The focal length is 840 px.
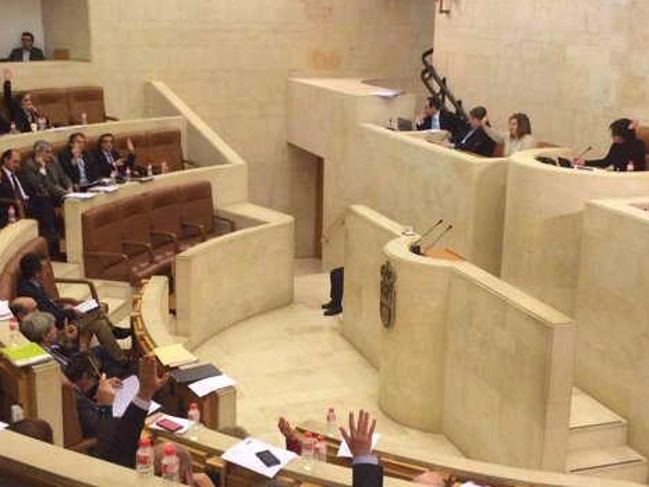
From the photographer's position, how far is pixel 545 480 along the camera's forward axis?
14.3 ft

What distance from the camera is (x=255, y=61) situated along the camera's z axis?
13.3 metres

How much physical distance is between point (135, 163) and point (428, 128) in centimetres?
370

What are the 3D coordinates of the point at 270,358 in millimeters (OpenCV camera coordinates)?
(-545, 1166, 8558)

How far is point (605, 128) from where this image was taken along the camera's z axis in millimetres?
9165

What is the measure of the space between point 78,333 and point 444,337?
117 inches

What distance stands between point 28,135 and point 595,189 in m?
6.09

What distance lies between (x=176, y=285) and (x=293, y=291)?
2293mm

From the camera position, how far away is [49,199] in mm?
8538

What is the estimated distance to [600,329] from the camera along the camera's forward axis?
22.6ft

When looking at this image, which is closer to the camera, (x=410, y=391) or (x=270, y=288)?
(x=410, y=391)

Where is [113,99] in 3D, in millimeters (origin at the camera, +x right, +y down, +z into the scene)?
(-3081, -2105, 12263)

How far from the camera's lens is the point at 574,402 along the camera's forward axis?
6904mm

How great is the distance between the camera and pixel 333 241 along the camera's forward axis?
1198 centimetres

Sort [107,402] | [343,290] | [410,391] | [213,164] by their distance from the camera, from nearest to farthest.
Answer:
[107,402] → [410,391] → [343,290] → [213,164]

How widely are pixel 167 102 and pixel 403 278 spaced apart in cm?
625

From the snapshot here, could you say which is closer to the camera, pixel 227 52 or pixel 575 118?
pixel 575 118

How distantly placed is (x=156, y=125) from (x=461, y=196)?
480cm

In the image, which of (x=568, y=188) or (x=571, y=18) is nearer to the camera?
(x=568, y=188)

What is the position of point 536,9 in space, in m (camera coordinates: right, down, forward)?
(2.57, -2.85, 10.18)

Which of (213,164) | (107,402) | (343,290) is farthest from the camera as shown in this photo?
(213,164)

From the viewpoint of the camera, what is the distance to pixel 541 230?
7.53m

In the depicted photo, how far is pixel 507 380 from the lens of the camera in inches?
245
